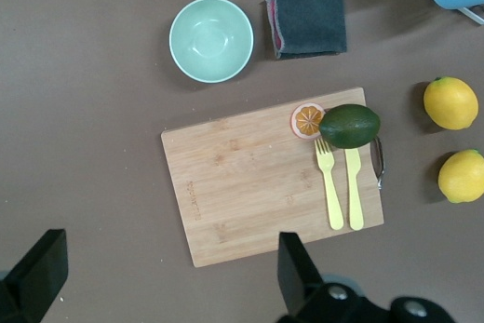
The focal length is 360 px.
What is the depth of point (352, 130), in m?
0.513
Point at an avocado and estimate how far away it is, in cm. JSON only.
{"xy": [349, 126], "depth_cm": 51.3}
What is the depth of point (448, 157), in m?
0.599
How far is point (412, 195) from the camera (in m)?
0.606
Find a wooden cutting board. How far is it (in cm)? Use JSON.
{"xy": [248, 178], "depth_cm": 58.3}
